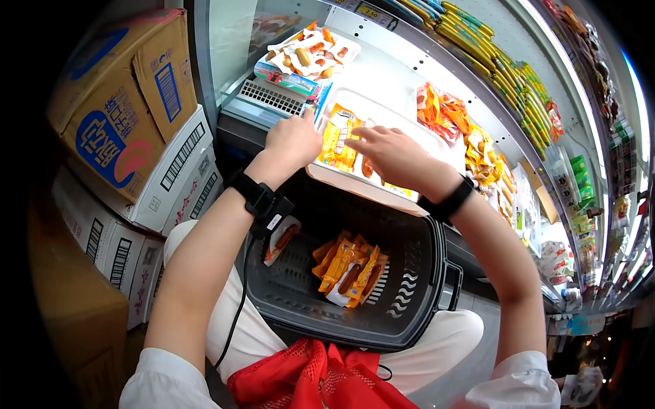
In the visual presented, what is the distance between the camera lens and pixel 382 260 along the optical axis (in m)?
0.707

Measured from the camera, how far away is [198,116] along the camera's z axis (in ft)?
0.965

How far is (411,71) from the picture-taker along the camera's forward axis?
30.28 inches

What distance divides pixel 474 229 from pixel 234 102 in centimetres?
57.3

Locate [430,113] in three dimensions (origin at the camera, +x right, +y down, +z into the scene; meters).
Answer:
(0.265, -0.334, 0.566)

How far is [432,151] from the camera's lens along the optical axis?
494 mm

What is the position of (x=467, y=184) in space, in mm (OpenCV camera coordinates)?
(142, -41, 217)

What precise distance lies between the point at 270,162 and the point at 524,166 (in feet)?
4.437

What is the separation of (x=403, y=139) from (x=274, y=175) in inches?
6.90

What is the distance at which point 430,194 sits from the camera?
0.242 meters

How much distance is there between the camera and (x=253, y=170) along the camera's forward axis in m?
0.224

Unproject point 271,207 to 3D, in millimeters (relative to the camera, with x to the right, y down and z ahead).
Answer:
(-97, -16, 259)

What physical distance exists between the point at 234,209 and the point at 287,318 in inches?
9.92

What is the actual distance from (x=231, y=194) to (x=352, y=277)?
0.534m

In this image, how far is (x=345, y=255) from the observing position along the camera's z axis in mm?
683

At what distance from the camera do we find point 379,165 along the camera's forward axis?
272 millimetres

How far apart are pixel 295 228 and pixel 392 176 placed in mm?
510

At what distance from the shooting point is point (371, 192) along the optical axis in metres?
0.391
